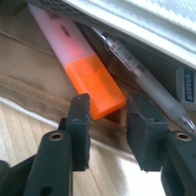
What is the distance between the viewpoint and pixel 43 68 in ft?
0.45

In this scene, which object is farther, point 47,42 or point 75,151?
point 47,42

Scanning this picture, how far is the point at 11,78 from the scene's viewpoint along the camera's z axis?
0.429 feet

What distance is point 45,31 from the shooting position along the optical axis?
130 mm

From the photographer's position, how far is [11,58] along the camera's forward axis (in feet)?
0.45

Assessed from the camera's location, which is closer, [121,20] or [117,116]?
[121,20]

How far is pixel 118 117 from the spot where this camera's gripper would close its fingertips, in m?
0.02

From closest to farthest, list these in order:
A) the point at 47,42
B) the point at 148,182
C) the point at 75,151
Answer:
the point at 75,151, the point at 148,182, the point at 47,42

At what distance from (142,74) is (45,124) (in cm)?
7.9

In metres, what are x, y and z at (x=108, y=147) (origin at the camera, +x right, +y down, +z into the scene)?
(0.007, 0.034, 0.124)

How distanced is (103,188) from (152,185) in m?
0.03

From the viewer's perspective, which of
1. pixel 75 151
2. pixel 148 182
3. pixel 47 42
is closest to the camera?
pixel 75 151

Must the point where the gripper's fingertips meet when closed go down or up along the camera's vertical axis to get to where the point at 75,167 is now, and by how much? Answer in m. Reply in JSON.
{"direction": "down", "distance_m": 0.021}

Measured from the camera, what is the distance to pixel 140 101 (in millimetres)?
90

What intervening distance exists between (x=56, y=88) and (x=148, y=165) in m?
0.09

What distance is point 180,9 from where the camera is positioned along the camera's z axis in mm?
69

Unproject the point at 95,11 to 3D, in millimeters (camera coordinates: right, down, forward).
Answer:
(-1, -40, 82)

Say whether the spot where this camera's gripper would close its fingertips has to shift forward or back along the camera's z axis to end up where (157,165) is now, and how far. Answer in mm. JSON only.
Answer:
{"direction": "back", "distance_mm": 39}

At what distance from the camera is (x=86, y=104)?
86mm

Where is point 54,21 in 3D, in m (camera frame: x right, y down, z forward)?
(-0.031, -0.055, 0.126)

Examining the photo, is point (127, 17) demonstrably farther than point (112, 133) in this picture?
No

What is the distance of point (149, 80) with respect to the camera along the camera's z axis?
0.424 ft

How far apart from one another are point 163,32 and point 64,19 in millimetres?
80

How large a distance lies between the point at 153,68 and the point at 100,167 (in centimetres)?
8.5

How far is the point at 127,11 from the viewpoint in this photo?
0.08 metres

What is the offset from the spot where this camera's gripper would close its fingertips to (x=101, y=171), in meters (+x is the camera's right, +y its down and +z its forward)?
(-0.003, 0.042, 0.005)

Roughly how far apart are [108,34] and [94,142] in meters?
0.08
